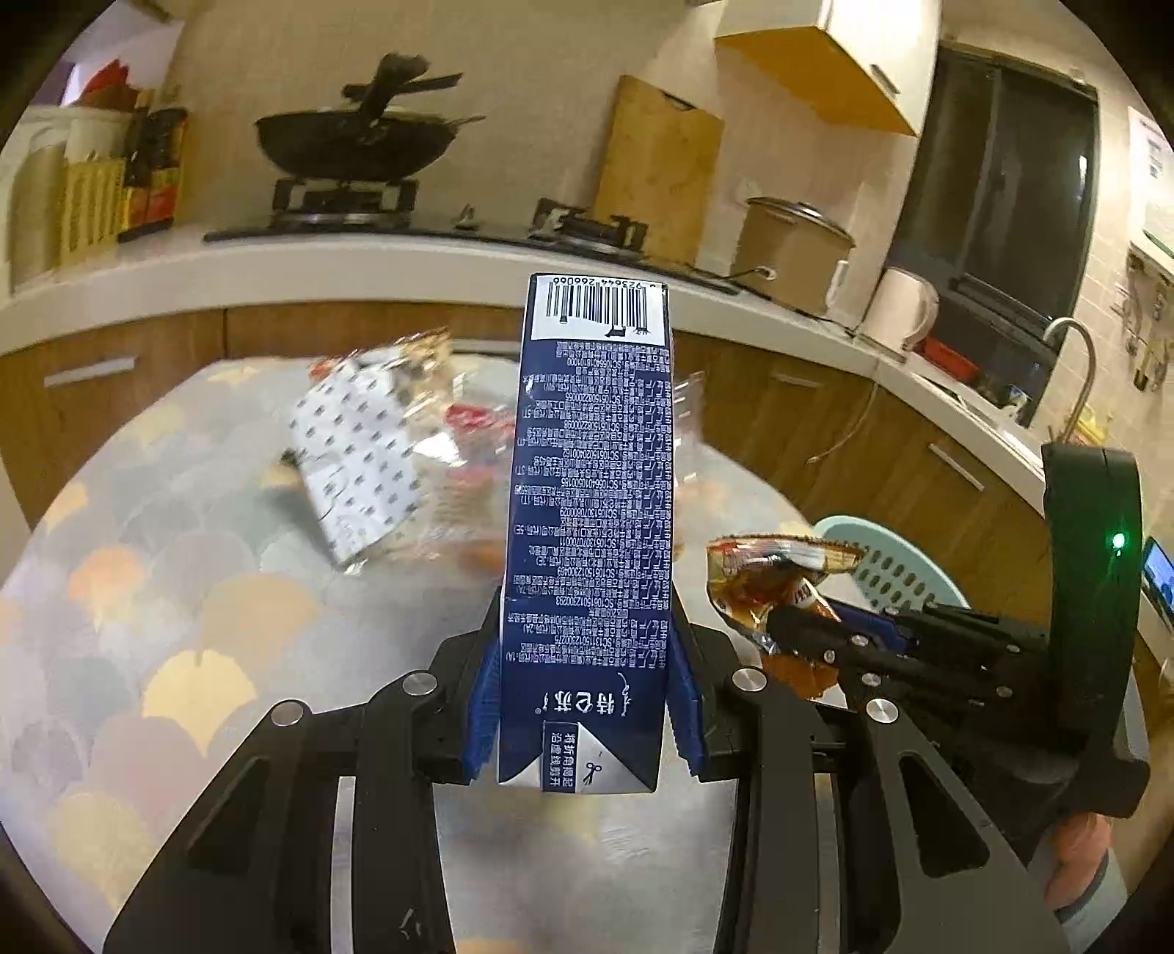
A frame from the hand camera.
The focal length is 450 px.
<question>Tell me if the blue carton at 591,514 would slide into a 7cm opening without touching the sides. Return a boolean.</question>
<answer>true</answer>
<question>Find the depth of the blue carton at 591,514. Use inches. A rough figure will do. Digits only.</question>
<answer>4</answer>
